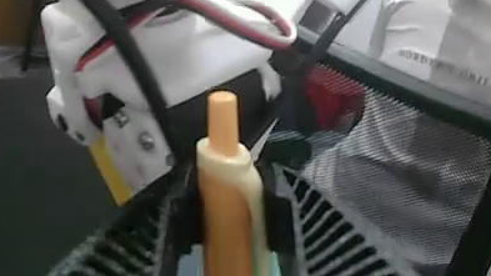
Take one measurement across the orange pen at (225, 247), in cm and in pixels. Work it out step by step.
True size ≈ 1.4 cm
Edge pixels: (203, 249), (266, 246)
Size in pixels = √((266 − 203)² + (249 − 246)²) = 63 px
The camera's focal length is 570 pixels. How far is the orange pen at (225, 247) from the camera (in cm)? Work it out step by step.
Distance from the camera = focal length × true size / size in pixels = 570 × 1.4 / 63 = 12.7 cm
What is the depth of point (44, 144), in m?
0.54
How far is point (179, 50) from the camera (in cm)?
16.0
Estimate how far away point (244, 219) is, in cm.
12.6
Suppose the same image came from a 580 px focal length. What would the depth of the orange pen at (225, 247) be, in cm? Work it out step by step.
Distance from the camera = focal length × true size / size in pixels = 580 × 1.4 / 63 = 12.9 cm
